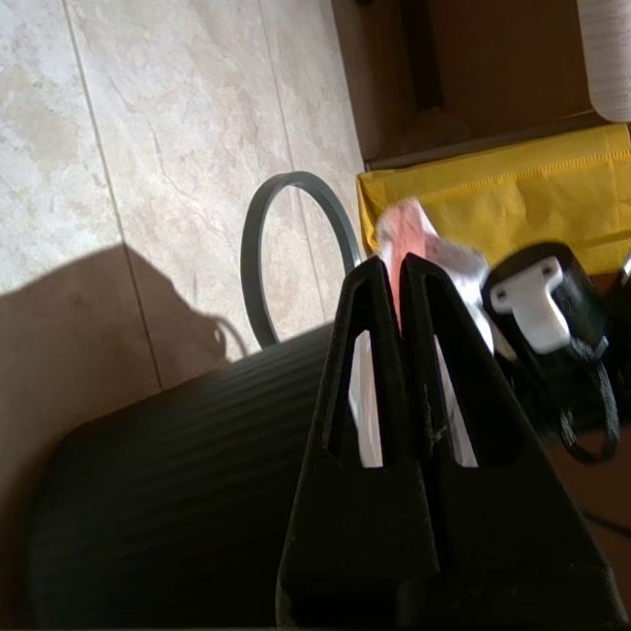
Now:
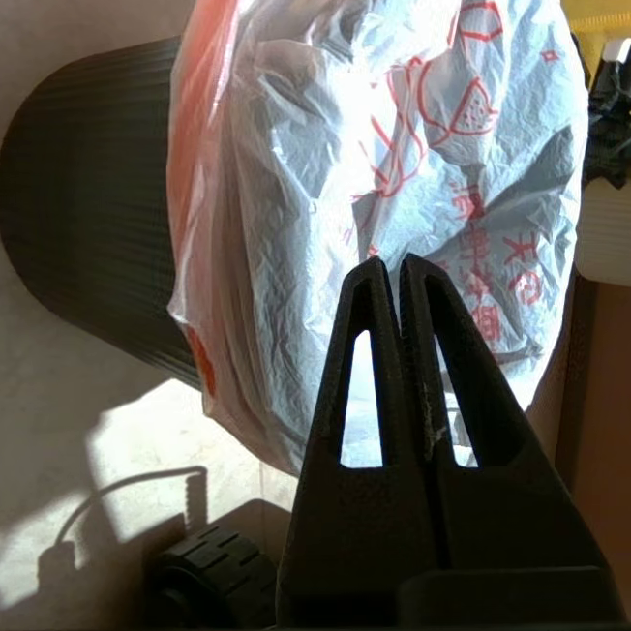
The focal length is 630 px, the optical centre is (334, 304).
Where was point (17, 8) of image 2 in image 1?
out of view
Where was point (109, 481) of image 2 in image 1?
out of view
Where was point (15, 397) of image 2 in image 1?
out of view
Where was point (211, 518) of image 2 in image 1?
out of view
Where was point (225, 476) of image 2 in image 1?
out of view
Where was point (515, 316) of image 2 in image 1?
hidden
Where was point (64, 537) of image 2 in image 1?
out of view
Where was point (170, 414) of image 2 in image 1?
out of view
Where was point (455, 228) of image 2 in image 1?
hidden
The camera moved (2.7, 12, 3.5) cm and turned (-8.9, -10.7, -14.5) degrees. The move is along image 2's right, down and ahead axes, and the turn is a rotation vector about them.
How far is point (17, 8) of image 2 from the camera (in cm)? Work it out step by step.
In image 1: out of view, so can't triangulate
Depth ≈ 36.8 cm
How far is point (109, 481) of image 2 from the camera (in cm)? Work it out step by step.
In image 1: out of view, so can't triangulate
Depth ≈ 47.6 cm
